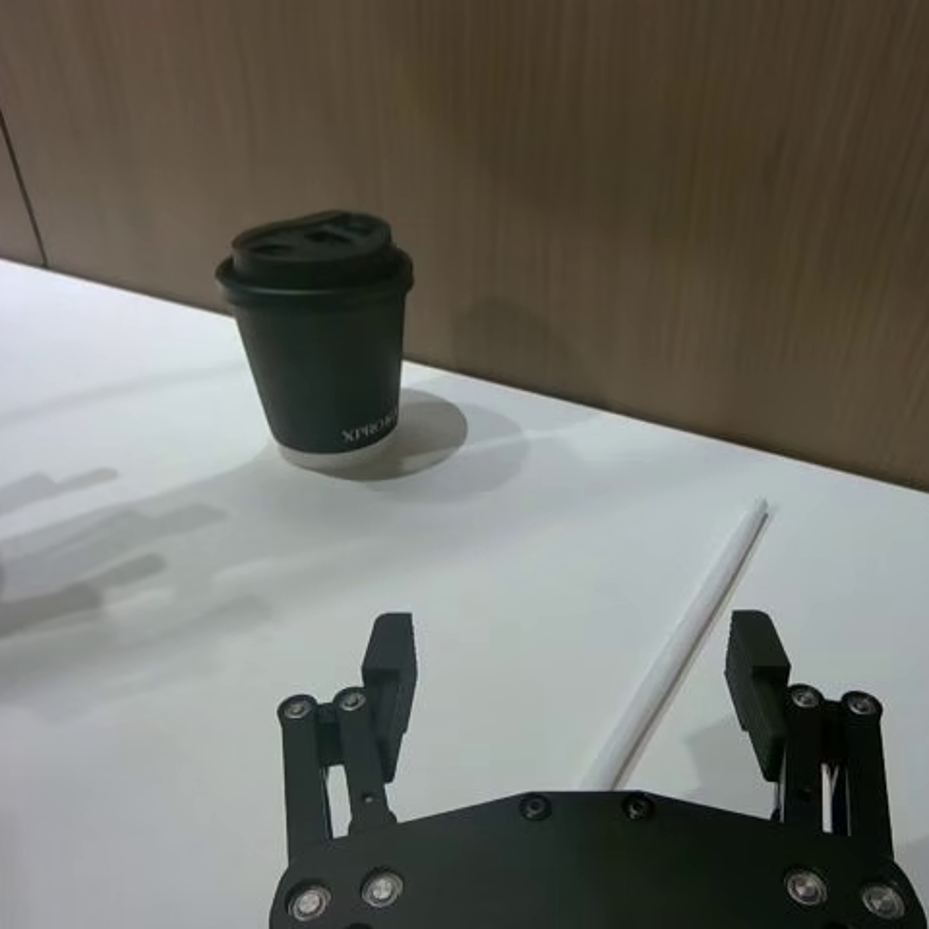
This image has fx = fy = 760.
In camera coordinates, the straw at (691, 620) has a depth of 30.2cm.
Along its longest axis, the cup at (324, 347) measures 11.3cm.
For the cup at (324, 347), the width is 7.6cm.
